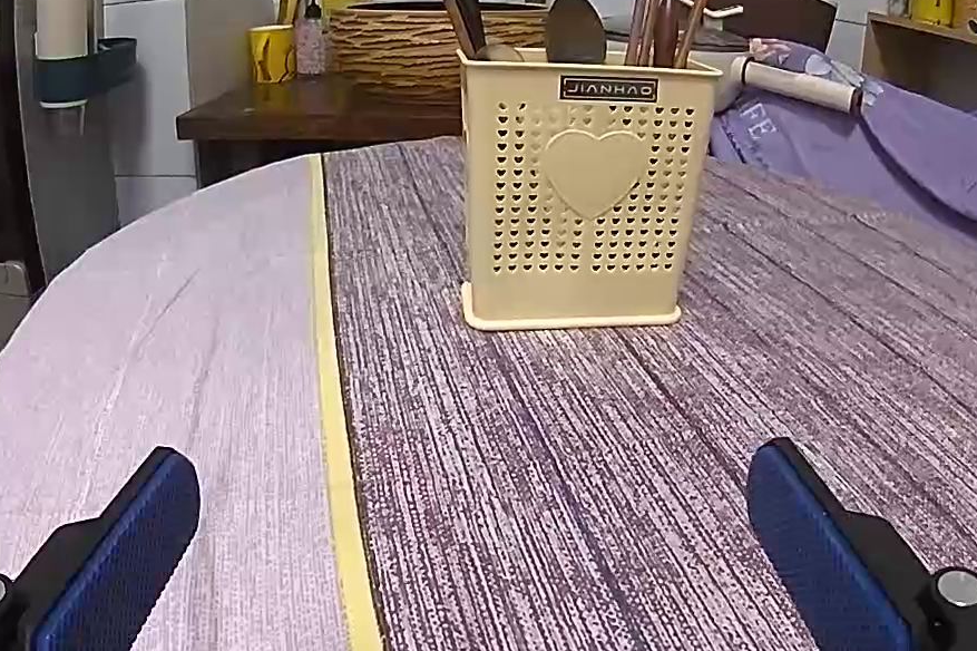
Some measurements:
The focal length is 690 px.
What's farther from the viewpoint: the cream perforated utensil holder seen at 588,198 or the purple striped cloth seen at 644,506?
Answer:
cream perforated utensil holder
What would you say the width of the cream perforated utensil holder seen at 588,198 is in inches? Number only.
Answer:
5.1
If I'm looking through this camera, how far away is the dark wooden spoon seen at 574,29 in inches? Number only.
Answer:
15.2
